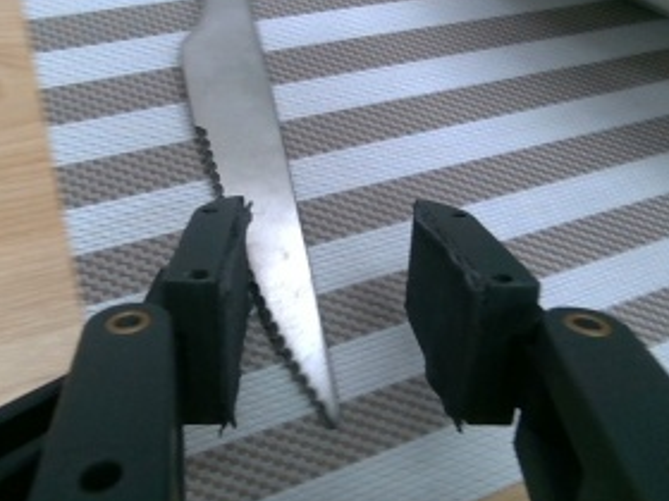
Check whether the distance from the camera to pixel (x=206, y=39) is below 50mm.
No
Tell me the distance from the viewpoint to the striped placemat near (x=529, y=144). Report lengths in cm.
Roughly 14.2cm
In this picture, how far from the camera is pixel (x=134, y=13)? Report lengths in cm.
Roughly 13.4cm
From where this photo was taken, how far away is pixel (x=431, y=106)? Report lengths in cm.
Roughly 14.1cm
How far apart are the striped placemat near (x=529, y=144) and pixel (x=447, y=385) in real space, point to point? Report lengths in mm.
Roughly 84mm
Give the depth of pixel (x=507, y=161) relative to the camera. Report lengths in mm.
Roughly 139mm
